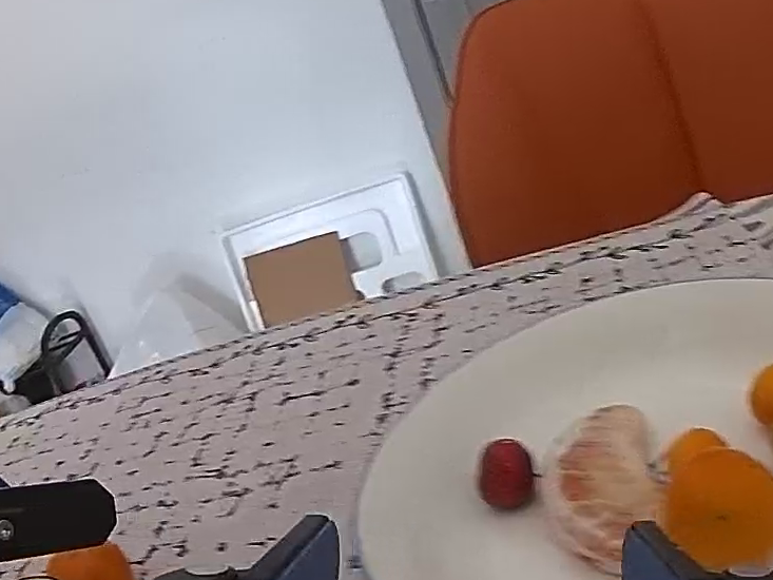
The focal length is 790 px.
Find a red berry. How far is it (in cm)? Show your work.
Location: (503, 469)
Edges: (506, 440), (506, 510)
Span in the image = 510 - 440 = 70 px
True span ~ 2.6 cm
Depth = focal length * true span / span in the image = 790 * 2.6 / 70 = 29.3 cm
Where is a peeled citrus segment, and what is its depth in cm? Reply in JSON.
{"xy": [597, 479], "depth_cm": 26.3}
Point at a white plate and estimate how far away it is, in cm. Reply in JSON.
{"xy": [474, 579], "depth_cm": 25.3}
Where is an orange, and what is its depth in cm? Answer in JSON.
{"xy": [726, 503], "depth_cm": 21.5}
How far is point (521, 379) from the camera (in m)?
0.33
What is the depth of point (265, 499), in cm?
34.9
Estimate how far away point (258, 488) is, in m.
0.36
